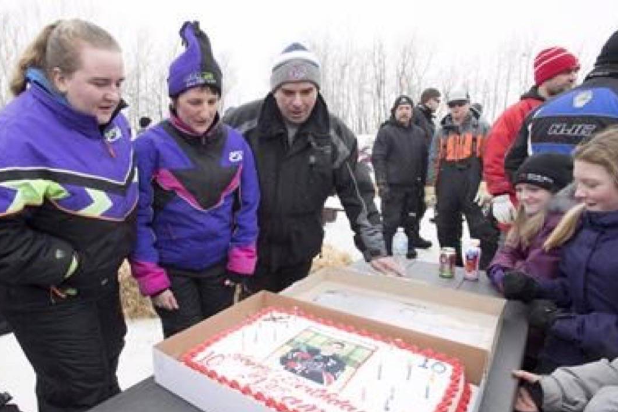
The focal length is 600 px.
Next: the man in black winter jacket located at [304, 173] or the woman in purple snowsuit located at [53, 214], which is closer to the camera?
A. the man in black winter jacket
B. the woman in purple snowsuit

B.

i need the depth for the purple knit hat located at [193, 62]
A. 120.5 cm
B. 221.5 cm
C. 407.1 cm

B.

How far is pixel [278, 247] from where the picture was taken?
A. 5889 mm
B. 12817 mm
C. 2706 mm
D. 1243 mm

C.

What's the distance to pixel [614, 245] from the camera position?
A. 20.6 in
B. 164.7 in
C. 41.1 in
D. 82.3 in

D.

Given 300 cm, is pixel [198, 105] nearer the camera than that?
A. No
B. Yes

B.

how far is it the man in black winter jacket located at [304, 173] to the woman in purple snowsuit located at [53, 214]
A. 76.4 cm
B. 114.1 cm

B.

